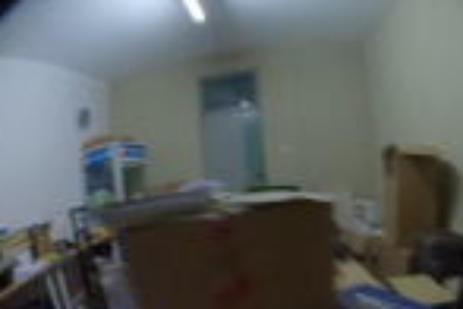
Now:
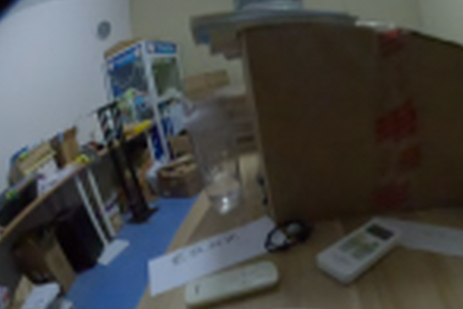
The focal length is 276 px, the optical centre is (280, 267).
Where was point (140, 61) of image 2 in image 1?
[111, 163]
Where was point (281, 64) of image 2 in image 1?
[142, 258]
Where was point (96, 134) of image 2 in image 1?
[67, 231]
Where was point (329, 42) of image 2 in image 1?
[171, 238]
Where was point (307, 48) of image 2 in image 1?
[157, 245]
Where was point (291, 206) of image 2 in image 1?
out of view
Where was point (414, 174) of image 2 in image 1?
out of view
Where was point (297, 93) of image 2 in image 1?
[154, 279]
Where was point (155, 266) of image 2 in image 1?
out of view
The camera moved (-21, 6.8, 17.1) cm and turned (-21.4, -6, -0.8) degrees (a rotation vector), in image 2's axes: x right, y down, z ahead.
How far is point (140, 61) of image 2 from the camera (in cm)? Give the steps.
Same point in image 1: (111, 163)
Lens distortion: too large to triangulate
Depth by eye ~ 213.5 cm
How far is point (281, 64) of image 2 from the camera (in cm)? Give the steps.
Same point in image 1: (142, 258)
Lens distortion: too large to triangulate
Depth by eye ~ 28.6 cm
